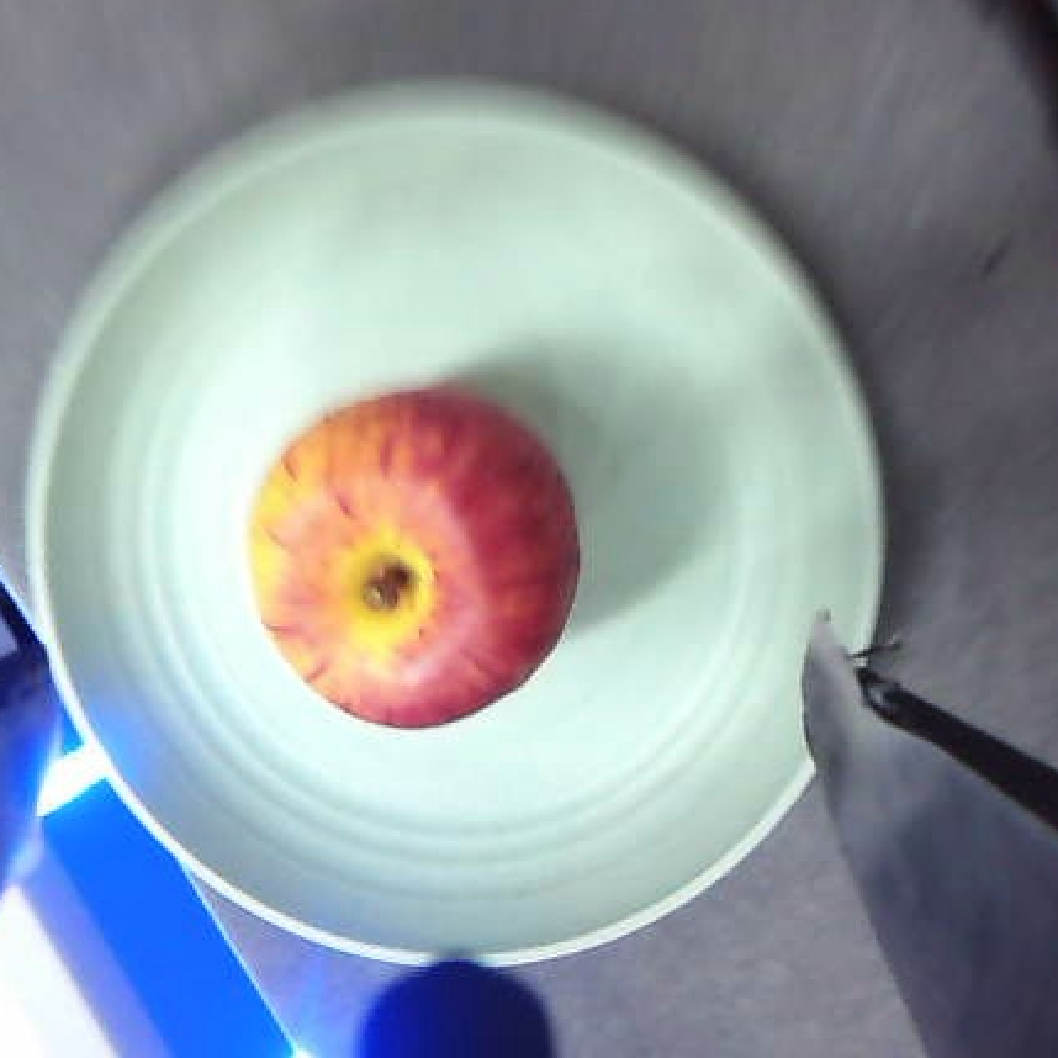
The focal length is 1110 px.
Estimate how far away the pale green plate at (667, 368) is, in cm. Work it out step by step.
Actual size: about 20.3 cm
Edges: (25, 525), (881, 525)
Size in the image = 881 - 25 = 856 px
Depth = focal length * actual size / size in the image = 1110 * 20.3 / 856 = 26.3 cm
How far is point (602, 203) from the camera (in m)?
0.261
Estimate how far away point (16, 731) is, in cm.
11.6
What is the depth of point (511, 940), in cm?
27.0
